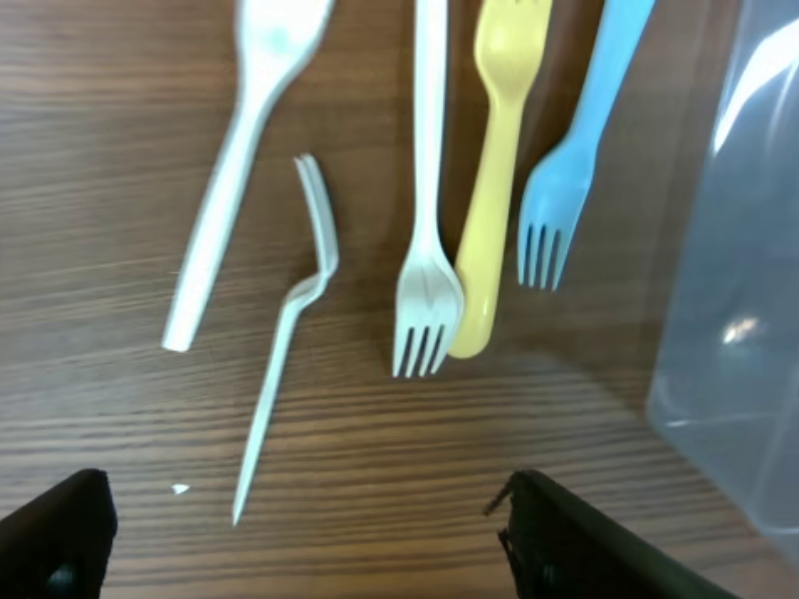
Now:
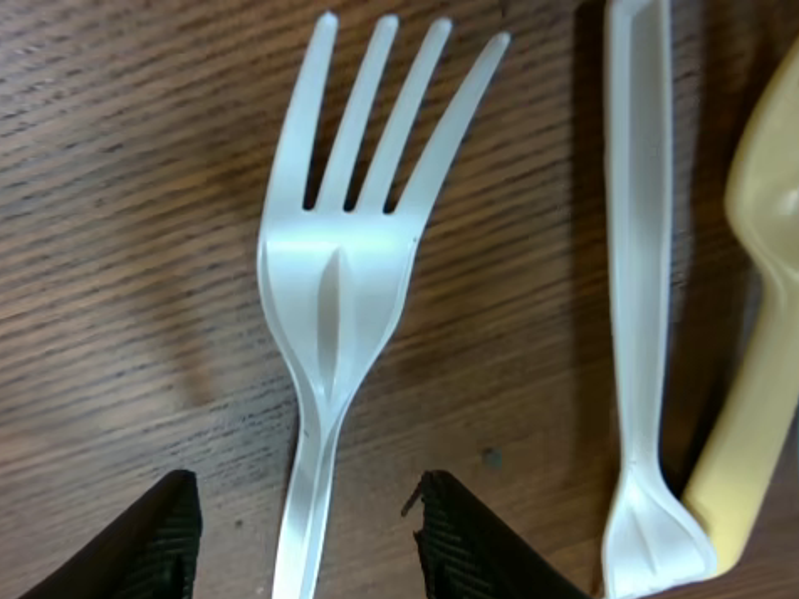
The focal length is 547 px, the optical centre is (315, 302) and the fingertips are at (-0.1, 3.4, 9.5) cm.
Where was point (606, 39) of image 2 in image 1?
out of view
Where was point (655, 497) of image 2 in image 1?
[433, 254]
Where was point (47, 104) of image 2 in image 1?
out of view
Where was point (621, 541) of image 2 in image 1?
[410, 283]
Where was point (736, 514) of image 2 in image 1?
[482, 282]
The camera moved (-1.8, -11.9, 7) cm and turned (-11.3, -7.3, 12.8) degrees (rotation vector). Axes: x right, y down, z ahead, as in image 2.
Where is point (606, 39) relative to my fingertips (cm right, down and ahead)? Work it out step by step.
In image 1: out of view, so can't triangulate
Depth by eye ~ 8.0 cm
Right of the camera = (x - centre x) * depth / focal length = (606 - 315) * 8.0 / 547 = 4.3 cm
Down from the camera = (y - centre y) * depth / focal length = (39 - 302) * 8.0 / 547 = -3.8 cm
From the fingertips = (right, down, depth) - fingertips = (4.3, -3.8, 8.0) - (-0.1, 3.4, 9.5) = (4.4, -7.2, -1.5) cm
Between the fingers? no
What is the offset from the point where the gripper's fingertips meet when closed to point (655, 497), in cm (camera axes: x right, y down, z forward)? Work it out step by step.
In image 1: (433, 254)
Lens distortion: small
Corrected for the turn = (433, 254) rotated by (11.3, 7.3, -12.8) degrees = (487, 103)
Parallax in y = 103 - 497 = -394 px
Pixels from centre = 103 - 302 = -199 px
Depth = (focal length * move down - pixels from centre * move ahead) / parallax = (547 * (-11.9) - (-199) * 7) / (-394) = (-6509.3 - (-1393)) / (-394) = -5116.3 / (-394) = 13.0 cm
Right of the camera = (x - centre x) * depth / focal length = (655 - 315) * 13.0 / 547 = 8.1 cm
Down from the camera = (y - centre y) * depth / focal length = (497 - 302) * 13.0 / 547 = 4.6 cm
From the fingertips = (right, down, depth) - fingertips = (8.1, 4.6, 13.0) - (-0.1, 3.4, 9.5) = (8.2, 1.2, 3.5) cm
Between the fingers? no
